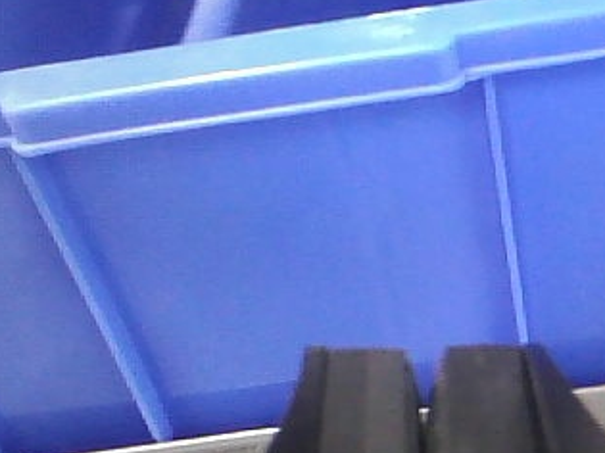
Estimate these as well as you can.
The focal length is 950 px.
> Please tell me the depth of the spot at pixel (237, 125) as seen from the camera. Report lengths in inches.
about 10.6 inches
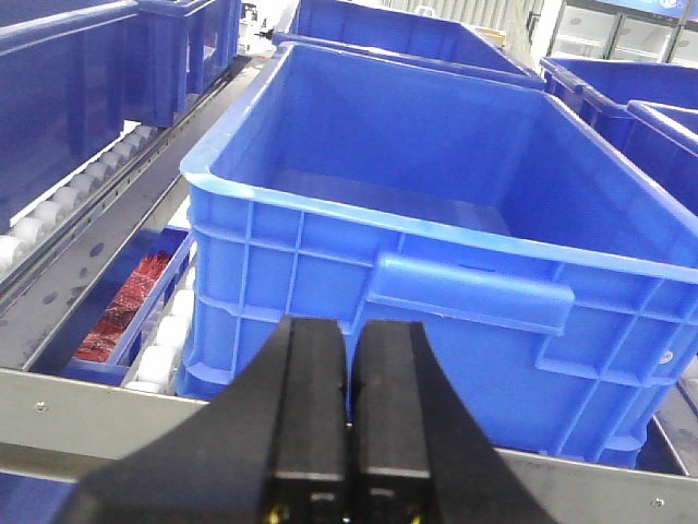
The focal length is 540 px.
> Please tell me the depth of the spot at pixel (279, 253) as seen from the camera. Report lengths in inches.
about 11.9 inches
